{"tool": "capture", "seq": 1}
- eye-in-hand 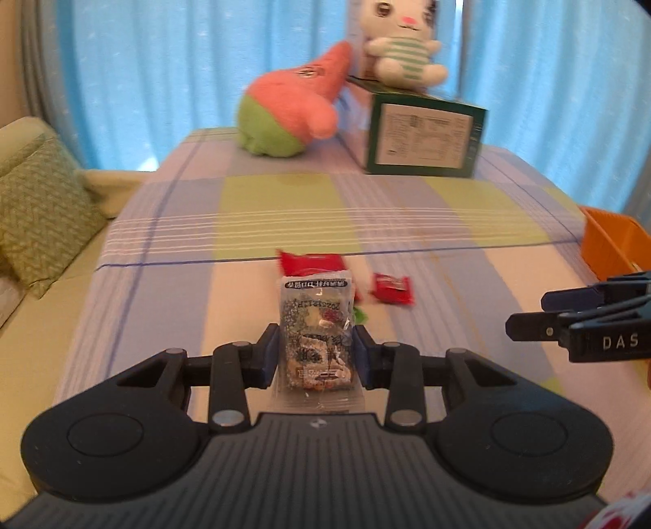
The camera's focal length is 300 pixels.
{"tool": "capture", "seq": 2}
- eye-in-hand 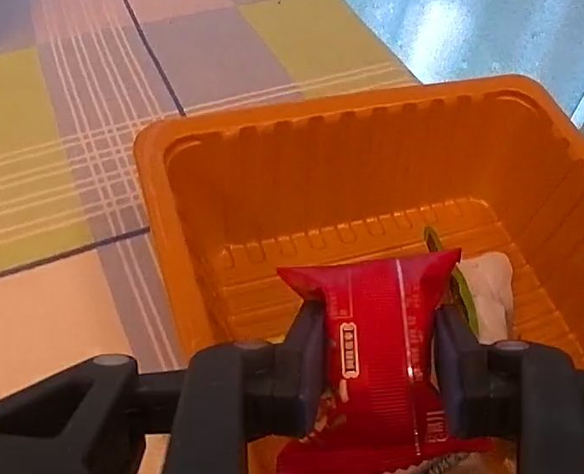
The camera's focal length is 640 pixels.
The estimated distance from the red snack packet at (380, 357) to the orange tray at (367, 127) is eighteen centimetres.
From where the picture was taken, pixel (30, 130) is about thirty-five centimetres away.
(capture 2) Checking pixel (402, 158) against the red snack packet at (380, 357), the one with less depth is the red snack packet at (380, 357).
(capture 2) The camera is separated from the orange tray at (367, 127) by thirty centimetres.
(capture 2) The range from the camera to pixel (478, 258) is thirty-one centimetres.
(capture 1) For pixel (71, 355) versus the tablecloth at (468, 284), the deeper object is the tablecloth at (468, 284).
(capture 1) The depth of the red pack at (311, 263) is twenty-five centimetres.
